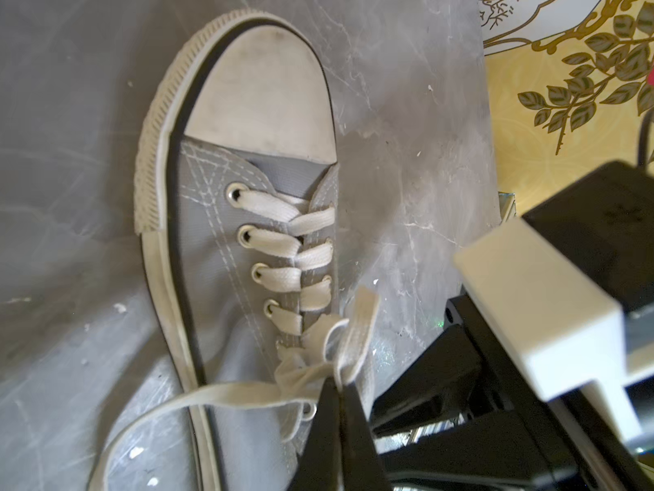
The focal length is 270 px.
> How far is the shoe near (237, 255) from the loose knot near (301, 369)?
49 mm
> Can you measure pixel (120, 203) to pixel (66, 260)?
25 mm
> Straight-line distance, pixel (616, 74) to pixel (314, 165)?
514 mm
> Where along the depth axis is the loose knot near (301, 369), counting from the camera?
97 mm
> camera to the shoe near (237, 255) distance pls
113 mm
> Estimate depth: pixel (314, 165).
120 mm
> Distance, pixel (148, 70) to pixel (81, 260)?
74 mm
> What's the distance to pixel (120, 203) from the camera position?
109 mm
